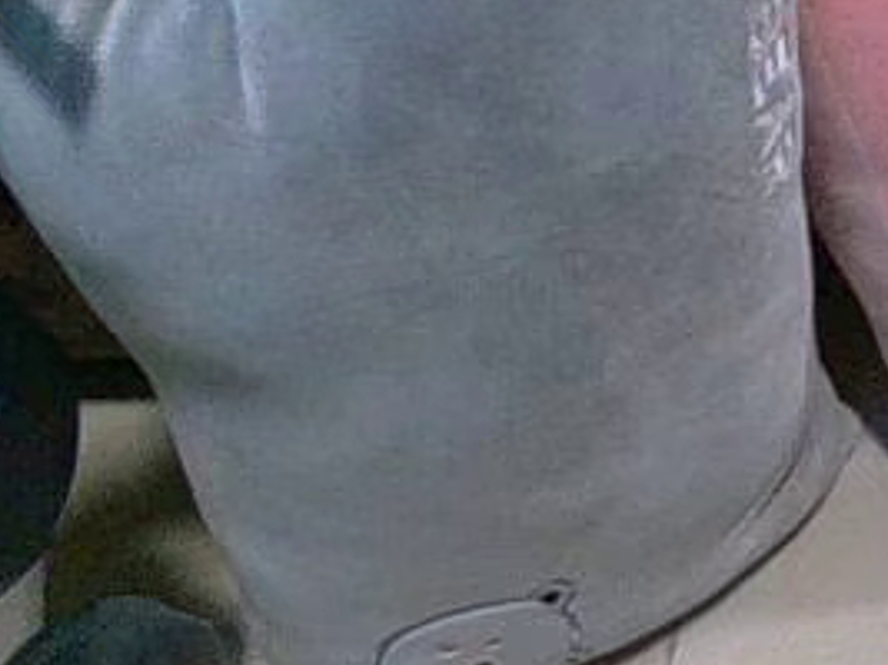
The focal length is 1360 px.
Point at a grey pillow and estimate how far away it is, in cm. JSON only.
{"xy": [397, 111], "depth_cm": 33.7}
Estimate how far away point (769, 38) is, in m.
0.363
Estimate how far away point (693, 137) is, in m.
0.365
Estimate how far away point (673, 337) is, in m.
0.415
